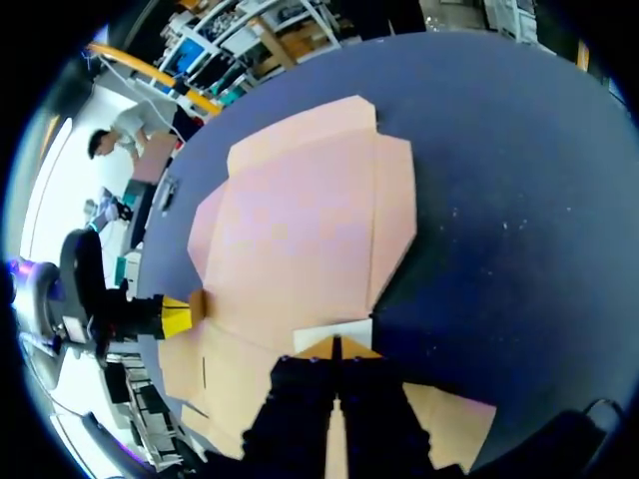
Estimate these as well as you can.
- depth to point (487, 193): 4.0 in
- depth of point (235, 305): 7.0 in
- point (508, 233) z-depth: 3.6 in
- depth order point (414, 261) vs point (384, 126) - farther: point (384, 126)
